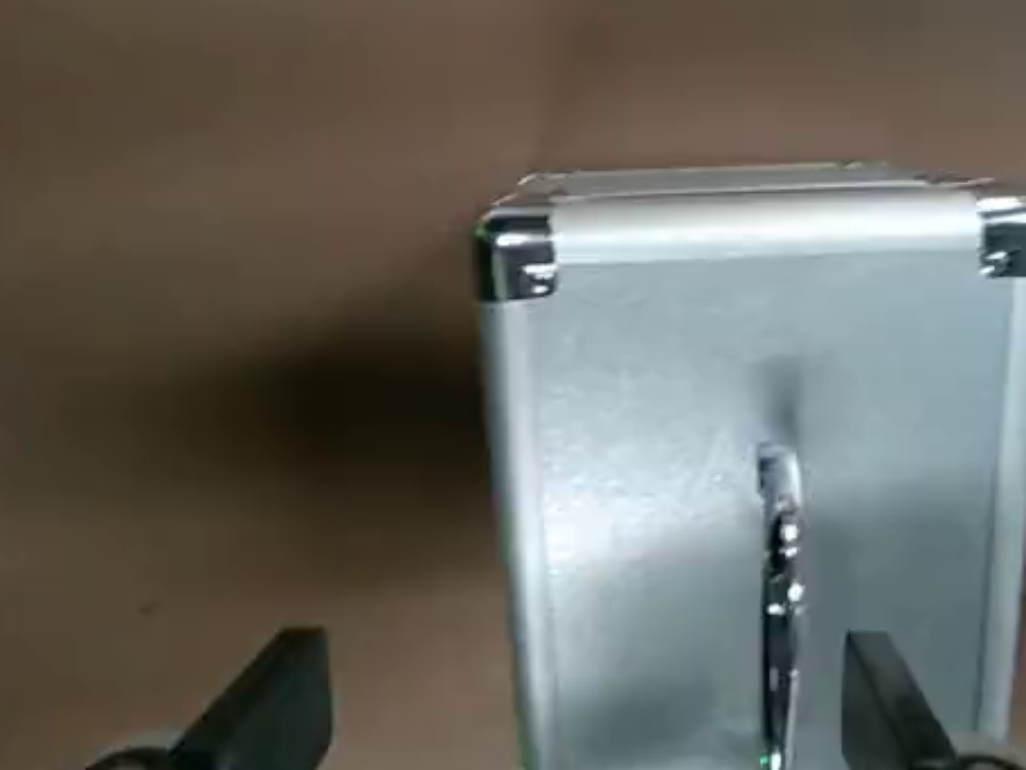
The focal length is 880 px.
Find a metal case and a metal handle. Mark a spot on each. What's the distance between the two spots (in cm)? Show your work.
Metal case: pixel (696, 327), depth ≈ 23.6 cm
Metal handle: pixel (781, 606), depth ≈ 23.7 cm
Offset in the image plane ≈ 7.9 cm
Depth offset = 23.7 − 23.6 = 0.1 cm
Straight-line distance = √(offset in the image plane² + depth offset²) = √(7.9² + 0.1²) = 7.9 cm
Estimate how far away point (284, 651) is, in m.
0.13
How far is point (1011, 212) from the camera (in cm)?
23.1
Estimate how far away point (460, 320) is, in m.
0.39
